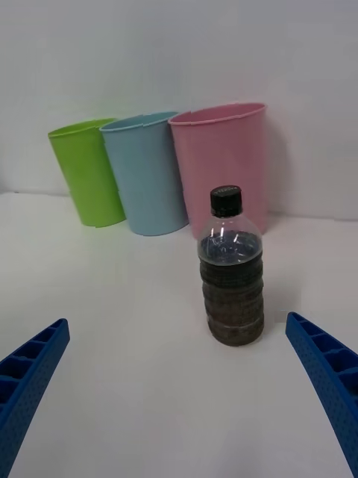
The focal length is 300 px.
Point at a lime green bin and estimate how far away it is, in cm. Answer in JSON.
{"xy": [82, 157], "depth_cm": 61.1}
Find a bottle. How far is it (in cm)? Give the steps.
Position in the image: (230, 255)
Endpoints: (200, 266), (262, 264)
Size in pixels = sqrt((262 - 200)^2 + (266 - 264)^2) = 62 px
Actual size ≈ 6.3 cm
Depth = focal length * actual size / size in pixels = 300 * 6.3 / 62 = 30.5 cm
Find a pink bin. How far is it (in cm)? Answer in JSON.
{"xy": [206, 150], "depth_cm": 45.0}
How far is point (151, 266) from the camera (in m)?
0.519
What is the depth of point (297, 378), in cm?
29.6
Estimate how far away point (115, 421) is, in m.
0.287
